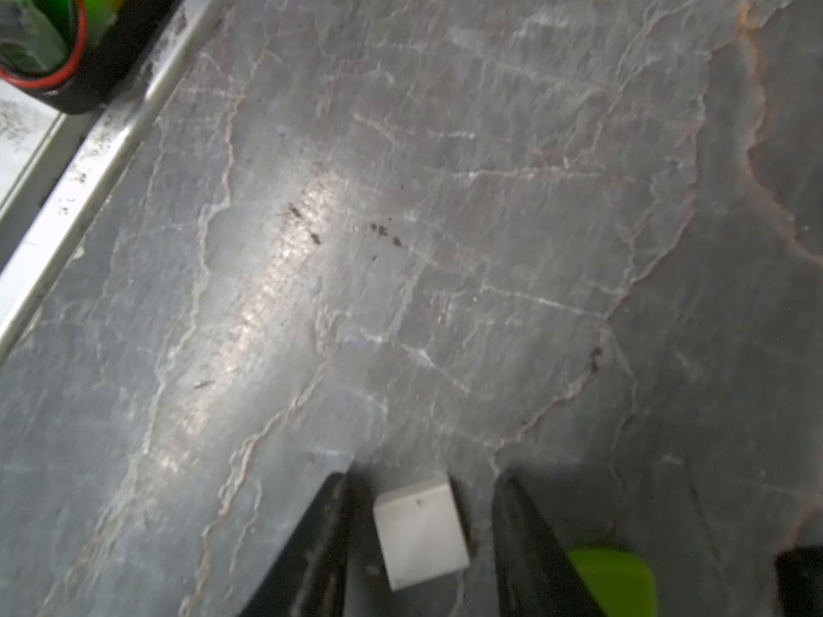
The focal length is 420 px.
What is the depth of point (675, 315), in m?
0.100
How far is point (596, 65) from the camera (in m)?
0.106
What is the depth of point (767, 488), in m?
0.096
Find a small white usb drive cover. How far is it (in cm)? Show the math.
Location: (418, 528)
Edges: (380, 543), (461, 521)
Apparent size = √((461 − 380)² + (543 − 521)²) = 84 px
Physical size ≈ 1.9 cm
Distance = focal length × physical size ÷ apparent size = 420 × 1.9 ÷ 84 = 9.5 cm
